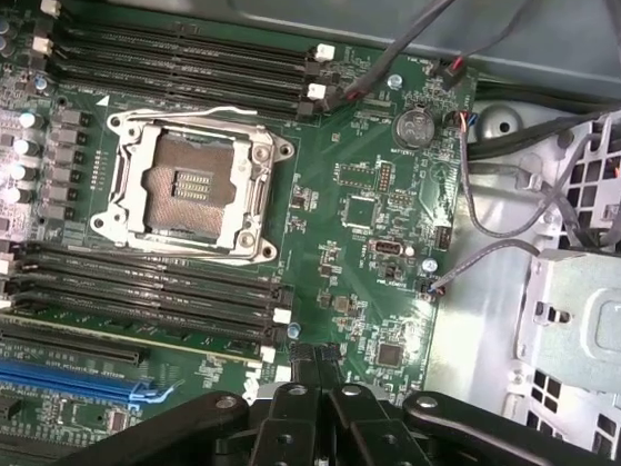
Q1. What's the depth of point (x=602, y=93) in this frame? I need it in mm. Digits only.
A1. 252

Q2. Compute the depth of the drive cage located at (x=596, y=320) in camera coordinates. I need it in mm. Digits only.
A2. 161

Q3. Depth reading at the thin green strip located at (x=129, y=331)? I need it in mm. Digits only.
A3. 212

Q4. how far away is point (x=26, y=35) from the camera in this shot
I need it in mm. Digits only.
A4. 232

